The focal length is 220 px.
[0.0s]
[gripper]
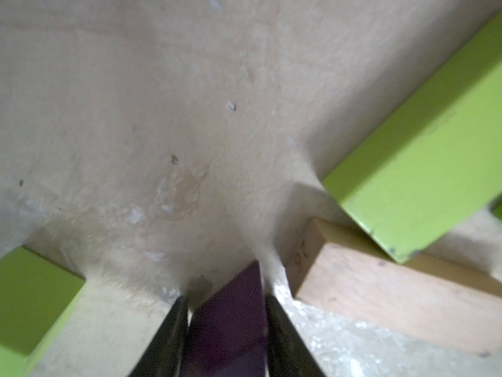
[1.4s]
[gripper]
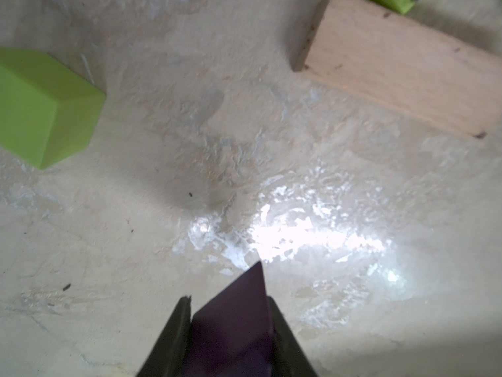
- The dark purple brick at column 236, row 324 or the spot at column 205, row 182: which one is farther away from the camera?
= spot at column 205, row 182
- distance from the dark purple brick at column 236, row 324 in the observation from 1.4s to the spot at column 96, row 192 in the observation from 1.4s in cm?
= 9.7
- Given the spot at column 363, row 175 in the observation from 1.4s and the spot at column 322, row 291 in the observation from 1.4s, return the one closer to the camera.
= spot at column 363, row 175 in the observation from 1.4s
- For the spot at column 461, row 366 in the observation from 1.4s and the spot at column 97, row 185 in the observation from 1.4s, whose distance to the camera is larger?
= spot at column 461, row 366 in the observation from 1.4s
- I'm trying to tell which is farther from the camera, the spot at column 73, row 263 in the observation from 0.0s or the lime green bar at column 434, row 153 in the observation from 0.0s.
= spot at column 73, row 263 in the observation from 0.0s
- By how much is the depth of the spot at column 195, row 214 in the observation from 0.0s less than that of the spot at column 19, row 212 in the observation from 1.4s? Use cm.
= 3.9
